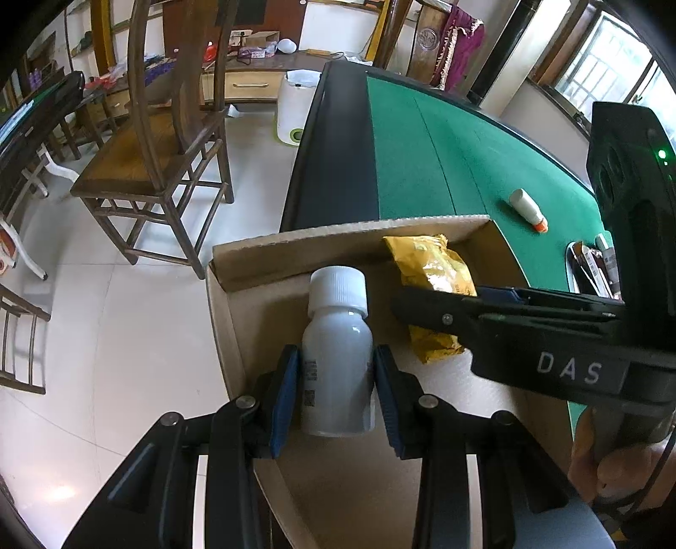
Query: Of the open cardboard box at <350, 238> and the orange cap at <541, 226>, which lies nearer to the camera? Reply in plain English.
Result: When the open cardboard box at <350, 238> and the orange cap at <541, 226> are compared by distance to the camera, the closer is the open cardboard box.
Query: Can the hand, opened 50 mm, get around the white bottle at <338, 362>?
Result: Yes.
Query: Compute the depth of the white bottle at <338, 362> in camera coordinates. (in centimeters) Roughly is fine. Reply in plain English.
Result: The white bottle at <338, 362> sits 10 cm from the camera.
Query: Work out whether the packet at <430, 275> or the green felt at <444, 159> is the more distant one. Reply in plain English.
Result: Looking at the packet at <430, 275> and the green felt at <444, 159>, the one further back is the green felt.
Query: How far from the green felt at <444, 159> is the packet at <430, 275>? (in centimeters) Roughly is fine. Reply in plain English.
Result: A string stretched from the packet at <430, 275> to the green felt at <444, 159> would measure 22 cm.
